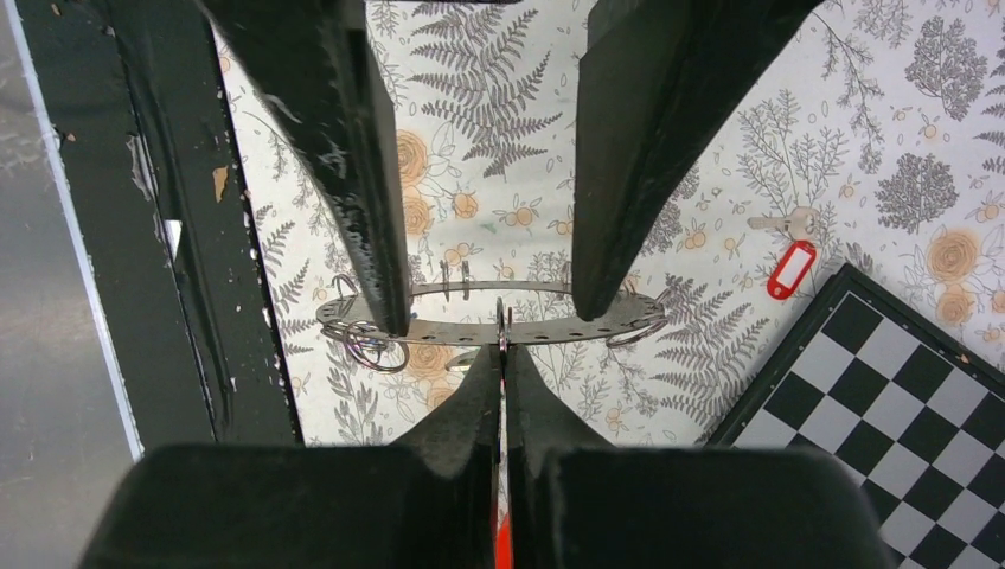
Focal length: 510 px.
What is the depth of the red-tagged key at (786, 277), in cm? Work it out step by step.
Actual size: about 5.0 cm
Edge pixels: (773, 297), (810, 242)
Apparent size = sqrt((810 - 773)^2 + (297 - 242)^2) = 66 px
Depth = focal length * actual size / apparent size = 510 * 5.0 / 66 = 38.6 cm
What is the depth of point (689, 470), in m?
0.033
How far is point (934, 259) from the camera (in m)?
0.393
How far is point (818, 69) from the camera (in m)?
0.368
